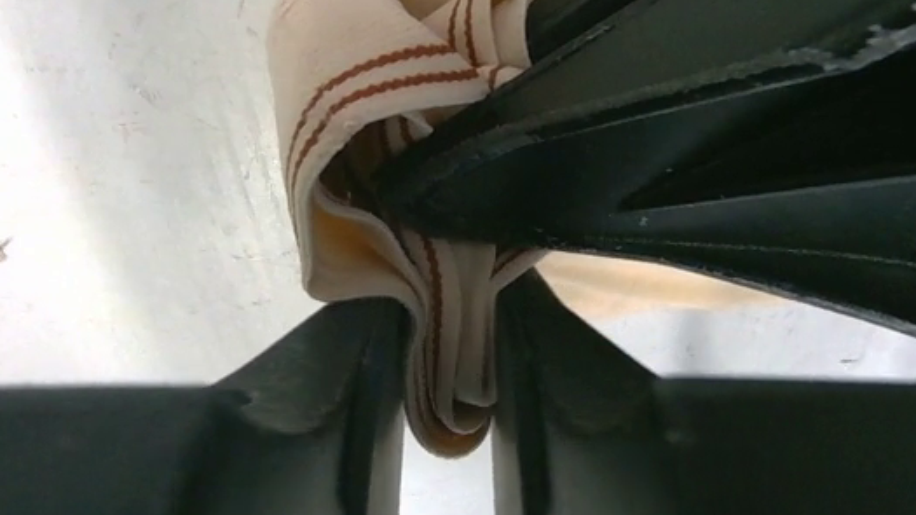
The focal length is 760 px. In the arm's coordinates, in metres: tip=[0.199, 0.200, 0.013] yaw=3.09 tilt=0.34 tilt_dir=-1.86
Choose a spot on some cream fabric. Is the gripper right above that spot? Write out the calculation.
Cream fabric: pixel (356, 14)
Going straight down, the gripper lands at: (446, 255)
Error right in the image ≈ -0.013 m
Error up in the image ≈ 0.055 m
Image right, in the arm's axes = (cos(yaw), sin(yaw)) = (cos(3.09), sin(3.09)) = (-0.999, 0.052)
Image up, in the arm's axes = (-sin(yaw), cos(yaw)) = (-0.052, -0.999)
Move = error right * image right + error up * image up = -0.013 * (-0.999, 0.052) + 0.055 * (-0.052, -0.999) = (0.010, -0.056) m
Target = tip + move = (0.199, 0.200) + (0.010, -0.056) = (0.209, 0.144) m
Length of the move = sqrt(0.010^2 + (-0.056)^2) = 0.057 m
Lined up (within 0.02 m)? 0.057 >= 0.02, so no
